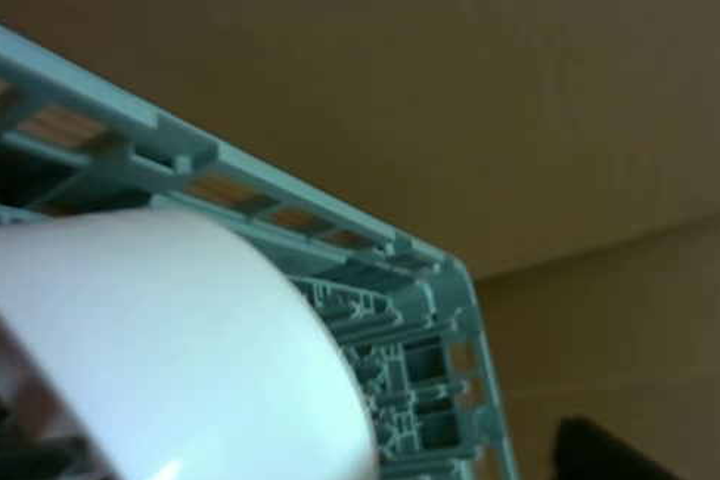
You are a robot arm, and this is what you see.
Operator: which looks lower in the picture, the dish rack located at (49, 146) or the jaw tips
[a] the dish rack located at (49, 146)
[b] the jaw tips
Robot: [b]
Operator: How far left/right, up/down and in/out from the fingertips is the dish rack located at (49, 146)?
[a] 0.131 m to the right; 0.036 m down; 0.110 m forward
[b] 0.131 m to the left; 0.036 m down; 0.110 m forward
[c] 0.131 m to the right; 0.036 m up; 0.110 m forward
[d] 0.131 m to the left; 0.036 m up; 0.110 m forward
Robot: [d]
